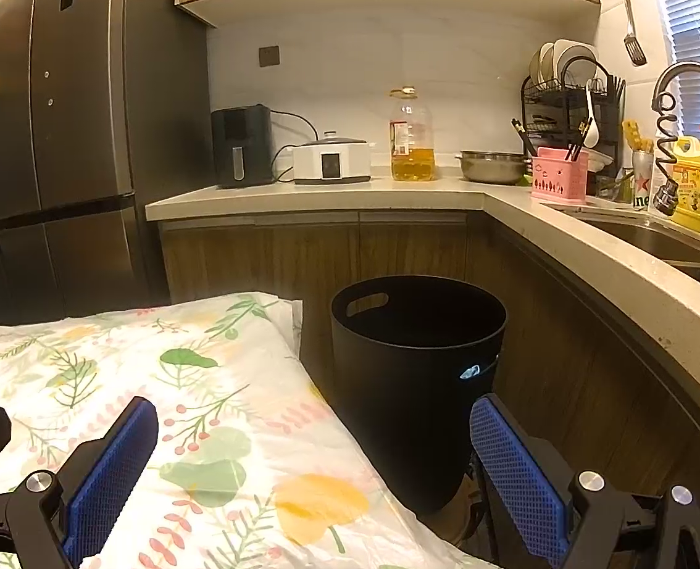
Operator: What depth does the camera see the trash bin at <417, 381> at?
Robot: 38.3 cm
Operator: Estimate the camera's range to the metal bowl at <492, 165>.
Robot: 122.7 cm
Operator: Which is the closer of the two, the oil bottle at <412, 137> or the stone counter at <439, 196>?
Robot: The stone counter
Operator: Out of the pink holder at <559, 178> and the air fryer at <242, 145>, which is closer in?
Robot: The pink holder
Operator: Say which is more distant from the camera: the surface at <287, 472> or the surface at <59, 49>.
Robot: The surface at <59, 49>
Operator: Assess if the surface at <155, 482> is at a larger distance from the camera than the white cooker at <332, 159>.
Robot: No
